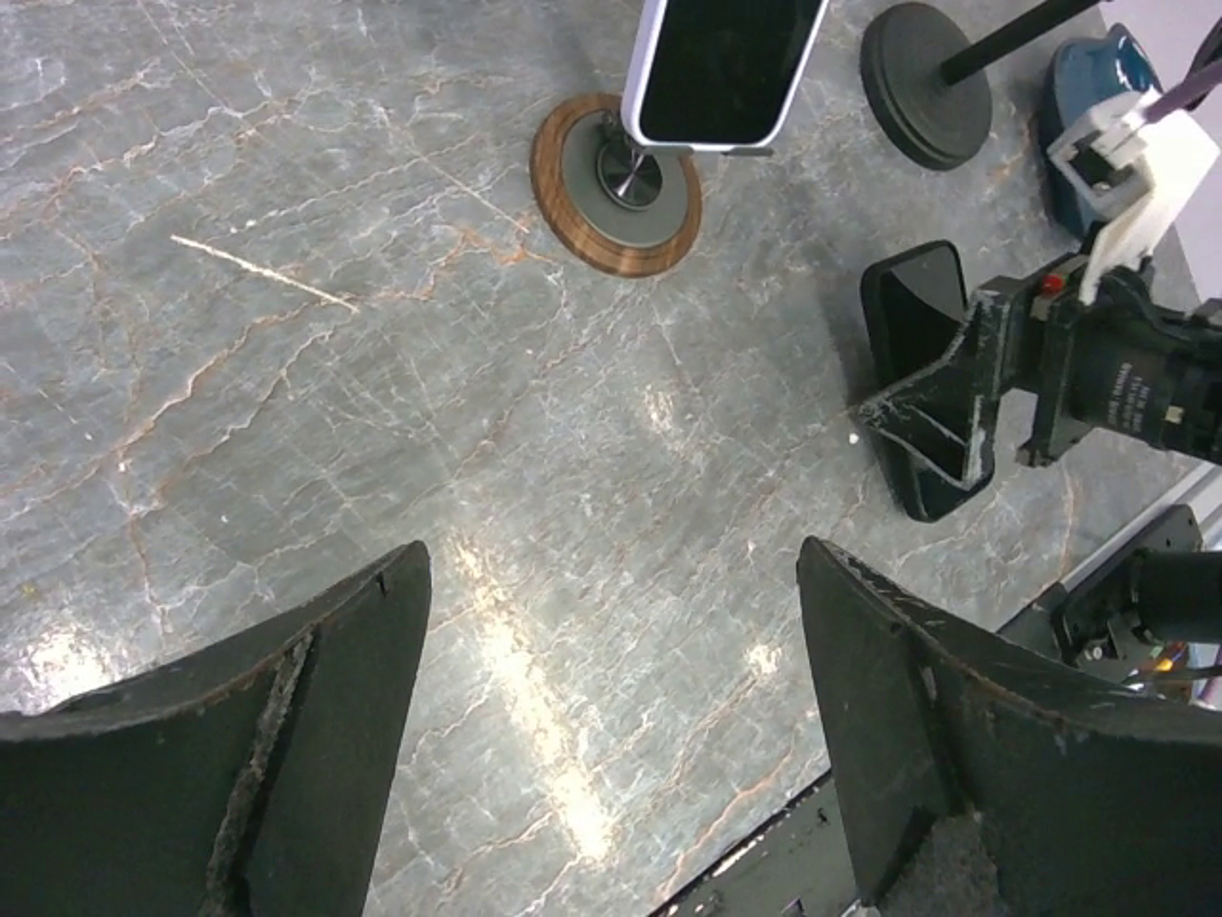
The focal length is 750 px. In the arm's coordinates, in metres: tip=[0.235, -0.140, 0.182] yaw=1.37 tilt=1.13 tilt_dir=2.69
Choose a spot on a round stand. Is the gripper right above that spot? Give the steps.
Round stand: pixel (621, 205)
Spot straight below the gripper: (421, 582)
Gap right in the image ≈ 0.084 m
Gap up in the image ≈ 0.178 m
Image right, in the arm's axes = (cos(yaw), sin(yaw)) = (cos(1.37), sin(1.37)) = (0.199, 0.980)
Image up, in the arm's axes = (-sin(yaw), cos(yaw)) = (-0.980, 0.199)
Move = gap right · image right + gap up · image up = 0.084 · (0.199, 0.980) + 0.178 · (-0.980, 0.199) = (-0.158, 0.118) m
New position = tip + move = (0.235, -0.140) + (-0.158, 0.118) = (0.077, -0.022) m
Distance to move = √((-0.158)² + 0.118²) = 0.197 m
Lined up (within 0.02 m)? 0.197 ≥ 0.02, so no
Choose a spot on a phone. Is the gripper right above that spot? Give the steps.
Phone: pixel (715, 71)
Spot straight below the gripper: (421, 582)
Gap right in the image ≈ 0.082 m
Gap up in the image ≈ 0.191 m
Image right, in the arm's axes = (cos(yaw), sin(yaw)) = (cos(1.37), sin(1.37)) = (0.199, 0.980)
Image up, in the arm's axes = (-sin(yaw), cos(yaw)) = (-0.980, 0.199)
Move = gap right · image right + gap up · image up = 0.082 · (0.199, 0.980) + 0.191 · (-0.980, 0.199) = (-0.171, 0.118) m
New position = tip + move = (0.235, -0.140) + (-0.171, 0.118) = (0.064, -0.022) m
Distance to move = √((-0.171)² + 0.118²) = 0.208 m
Lined up (within 0.02 m)? 0.208 ≥ 0.02, so no
